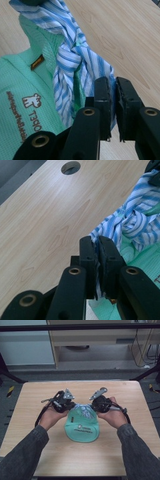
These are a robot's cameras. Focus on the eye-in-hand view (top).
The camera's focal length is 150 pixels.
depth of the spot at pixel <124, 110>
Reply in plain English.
The camera's distance to the spot at pixel <124, 110> comes out to 74 millimetres.
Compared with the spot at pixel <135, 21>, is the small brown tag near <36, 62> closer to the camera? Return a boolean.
True
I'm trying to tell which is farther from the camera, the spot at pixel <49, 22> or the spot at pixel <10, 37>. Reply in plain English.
Comparing how far the spot at pixel <49, 22> and the spot at pixel <10, 37> are from the camera, the farther is the spot at pixel <10, 37>.
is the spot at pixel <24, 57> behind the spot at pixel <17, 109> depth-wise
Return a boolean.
True
